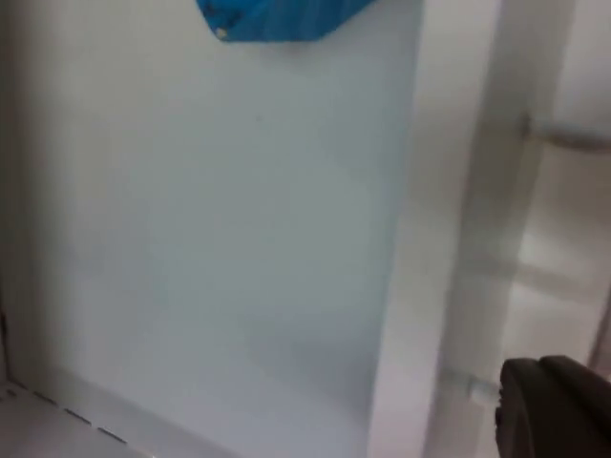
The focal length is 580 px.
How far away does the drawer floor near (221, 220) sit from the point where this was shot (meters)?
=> Around 0.232 m.
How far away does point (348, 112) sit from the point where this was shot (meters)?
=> Around 0.181 m.
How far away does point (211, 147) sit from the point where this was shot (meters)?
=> Around 0.225 m.
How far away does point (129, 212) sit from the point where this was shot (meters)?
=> Around 0.254 m.
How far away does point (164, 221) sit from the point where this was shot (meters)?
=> Around 0.249 m.
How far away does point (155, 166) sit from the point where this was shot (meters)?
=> Around 0.243 m.
